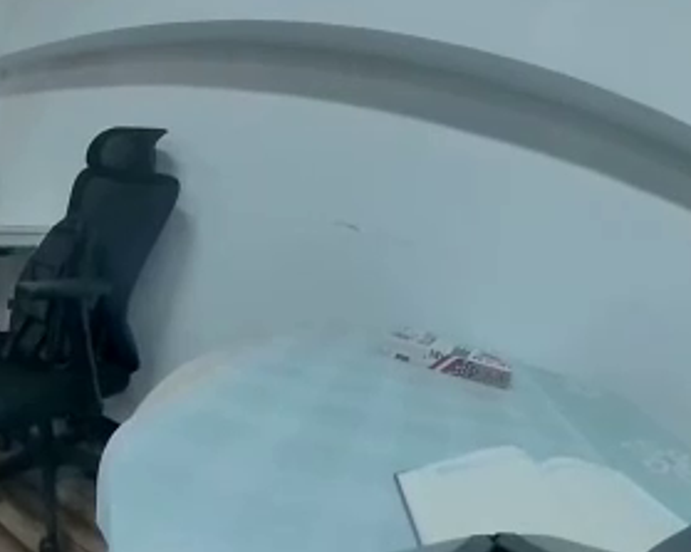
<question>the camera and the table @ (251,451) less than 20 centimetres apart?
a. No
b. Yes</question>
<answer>a</answer>
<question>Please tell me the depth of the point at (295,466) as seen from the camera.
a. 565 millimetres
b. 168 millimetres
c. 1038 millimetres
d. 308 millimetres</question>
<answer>d</answer>
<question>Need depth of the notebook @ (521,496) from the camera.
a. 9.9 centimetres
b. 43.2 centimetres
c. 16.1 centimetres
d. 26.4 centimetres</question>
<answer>d</answer>
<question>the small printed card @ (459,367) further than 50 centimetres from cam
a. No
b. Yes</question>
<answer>b</answer>
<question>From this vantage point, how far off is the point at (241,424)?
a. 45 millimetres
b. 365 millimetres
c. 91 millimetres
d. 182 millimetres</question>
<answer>b</answer>
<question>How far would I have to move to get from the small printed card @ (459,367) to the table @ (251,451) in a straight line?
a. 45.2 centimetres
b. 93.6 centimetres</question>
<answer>a</answer>
